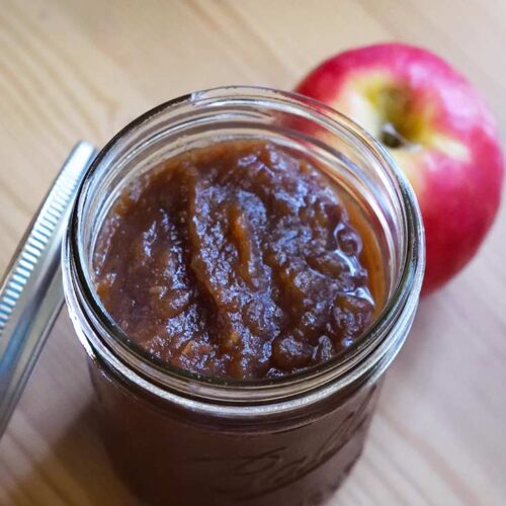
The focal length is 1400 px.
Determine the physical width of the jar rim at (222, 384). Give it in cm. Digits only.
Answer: 8.8
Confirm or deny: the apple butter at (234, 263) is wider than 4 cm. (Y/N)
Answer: Y.
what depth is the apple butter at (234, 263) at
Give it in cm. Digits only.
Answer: 36.1
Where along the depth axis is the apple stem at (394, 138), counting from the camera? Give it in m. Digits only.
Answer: 0.427
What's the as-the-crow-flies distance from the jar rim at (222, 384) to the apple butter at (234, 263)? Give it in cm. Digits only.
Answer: 4.8
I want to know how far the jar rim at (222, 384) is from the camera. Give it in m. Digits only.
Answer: 0.322
